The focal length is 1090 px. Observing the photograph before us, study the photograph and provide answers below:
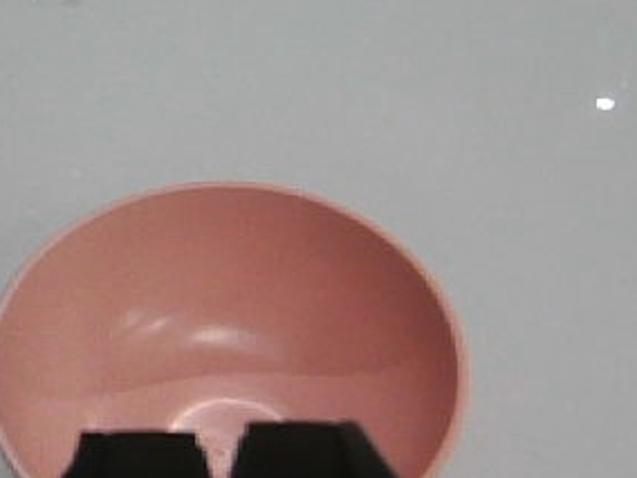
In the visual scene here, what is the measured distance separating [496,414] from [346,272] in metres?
0.069

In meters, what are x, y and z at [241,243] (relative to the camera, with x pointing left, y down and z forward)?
(0.028, 0.002, 0.394)

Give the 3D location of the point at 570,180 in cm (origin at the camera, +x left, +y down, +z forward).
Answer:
(-10.3, -2.4, 46.5)

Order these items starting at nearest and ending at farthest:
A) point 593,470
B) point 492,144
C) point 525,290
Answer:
point 593,470 → point 525,290 → point 492,144

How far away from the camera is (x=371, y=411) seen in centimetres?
36.9

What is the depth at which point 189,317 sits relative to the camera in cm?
39.3

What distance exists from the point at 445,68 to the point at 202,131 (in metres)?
0.119

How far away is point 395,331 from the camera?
1.227ft

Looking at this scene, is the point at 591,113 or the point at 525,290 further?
the point at 591,113

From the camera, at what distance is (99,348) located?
37.7cm

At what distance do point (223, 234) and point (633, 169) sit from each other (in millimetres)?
184

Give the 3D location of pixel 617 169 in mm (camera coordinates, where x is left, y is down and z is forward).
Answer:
(-123, -29, 471)

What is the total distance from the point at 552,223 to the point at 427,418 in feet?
0.427

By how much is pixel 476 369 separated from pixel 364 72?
0.170 meters

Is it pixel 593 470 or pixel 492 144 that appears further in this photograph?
pixel 492 144

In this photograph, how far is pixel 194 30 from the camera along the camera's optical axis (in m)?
0.523

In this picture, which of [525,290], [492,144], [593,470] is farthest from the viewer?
[492,144]

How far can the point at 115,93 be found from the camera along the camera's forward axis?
48.9 centimetres

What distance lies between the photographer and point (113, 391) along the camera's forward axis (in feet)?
1.227

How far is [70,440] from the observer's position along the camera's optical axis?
1.168 feet

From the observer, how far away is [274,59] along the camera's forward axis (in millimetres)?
512

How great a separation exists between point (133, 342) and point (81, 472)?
0.933 feet
